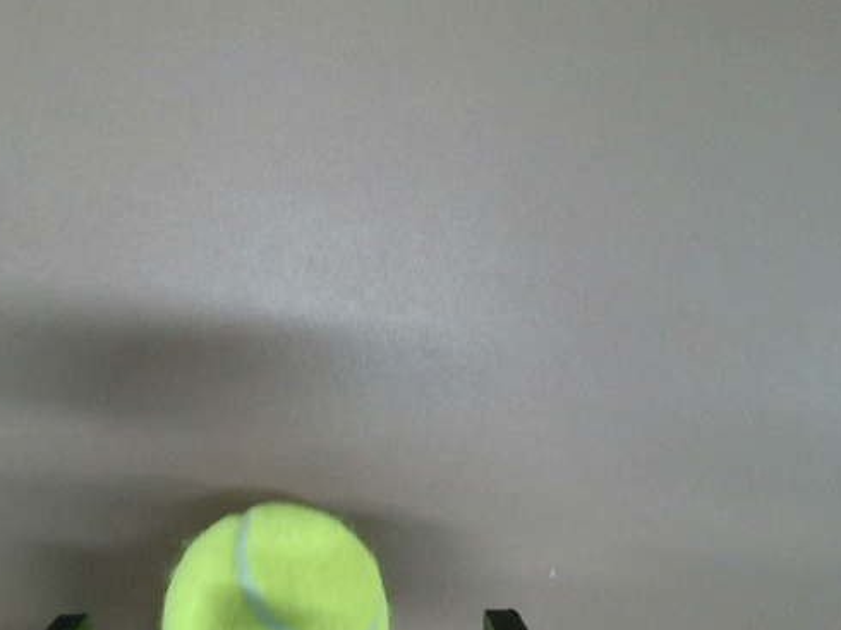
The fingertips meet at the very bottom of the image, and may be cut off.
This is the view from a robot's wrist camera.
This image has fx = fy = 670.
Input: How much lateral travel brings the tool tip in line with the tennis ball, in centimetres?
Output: left: 0.5 cm
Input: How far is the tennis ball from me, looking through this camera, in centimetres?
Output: 17.8 cm
